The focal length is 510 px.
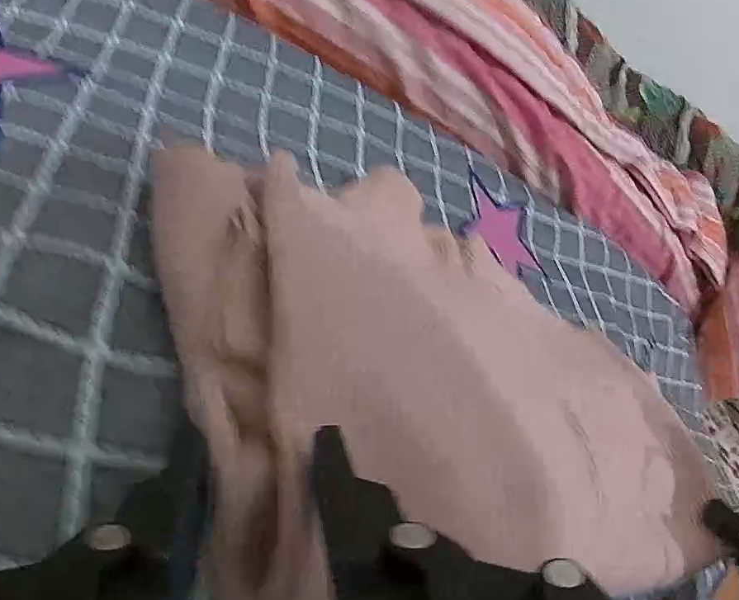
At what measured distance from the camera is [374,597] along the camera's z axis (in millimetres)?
71

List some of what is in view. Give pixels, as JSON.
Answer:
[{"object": "pink garment", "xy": [432, 366]}]

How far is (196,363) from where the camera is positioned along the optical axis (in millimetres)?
149

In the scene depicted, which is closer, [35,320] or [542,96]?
[35,320]

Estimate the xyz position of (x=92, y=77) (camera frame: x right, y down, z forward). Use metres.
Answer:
(-0.168, -0.144, 0.264)

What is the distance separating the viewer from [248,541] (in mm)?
115

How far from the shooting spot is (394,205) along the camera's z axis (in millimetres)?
320

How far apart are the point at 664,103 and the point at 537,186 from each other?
35.7 centimetres

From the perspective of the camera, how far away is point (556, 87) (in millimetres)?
499

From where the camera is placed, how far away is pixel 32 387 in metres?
0.12

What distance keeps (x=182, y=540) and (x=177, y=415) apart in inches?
3.34

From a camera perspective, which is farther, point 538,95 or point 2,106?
point 538,95

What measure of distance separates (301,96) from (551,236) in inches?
11.87

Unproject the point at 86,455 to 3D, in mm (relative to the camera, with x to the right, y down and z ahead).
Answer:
(-80, 46, 125)

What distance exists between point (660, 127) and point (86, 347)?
81.8 cm

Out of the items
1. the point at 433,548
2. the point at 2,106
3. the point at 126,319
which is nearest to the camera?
the point at 433,548

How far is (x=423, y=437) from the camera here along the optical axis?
15.0cm

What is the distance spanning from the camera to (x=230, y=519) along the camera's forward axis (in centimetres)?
11.5
